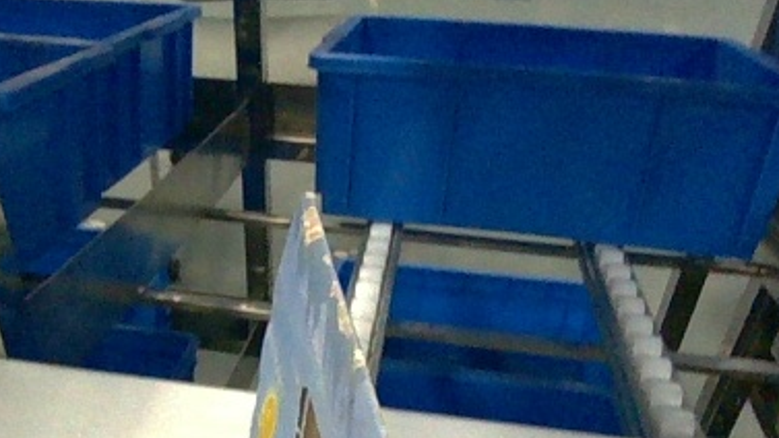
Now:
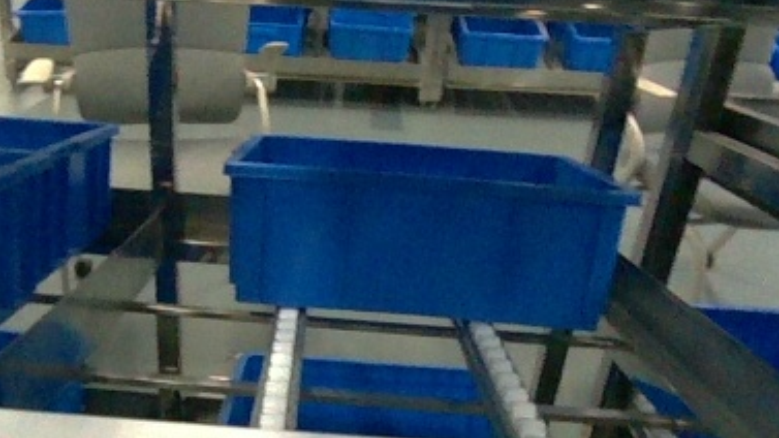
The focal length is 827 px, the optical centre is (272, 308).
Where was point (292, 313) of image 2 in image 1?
[385, 229]
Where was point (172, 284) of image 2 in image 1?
[261, 185]
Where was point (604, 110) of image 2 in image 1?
out of view
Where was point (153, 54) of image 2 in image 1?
out of view
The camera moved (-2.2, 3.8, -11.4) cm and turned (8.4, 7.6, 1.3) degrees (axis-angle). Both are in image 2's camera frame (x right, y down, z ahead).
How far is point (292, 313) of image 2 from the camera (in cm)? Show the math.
Match in image 1: (385, 229)
Lens distortion: small
Corrected for the turn = (385, 229) rotated by (-8.4, -7.6, -1.3) degrees = (274, 350)
Shift in y = 350 − 313 = 37 px
Pixels from centre = 350 − 308 = 42 px
Depth = (focal length × move down − pixels from centre × move ahead) / shift = (827 × 3.8 − 42 × (-11.4)) / 37 = (3142.6 − (-478.8)) / 37 = 3621.4 / 37 = 97.9 cm
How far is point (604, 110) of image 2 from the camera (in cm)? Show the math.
Match in image 1: out of view, so can't triangulate
Depth by eye ≈ 111.2 cm
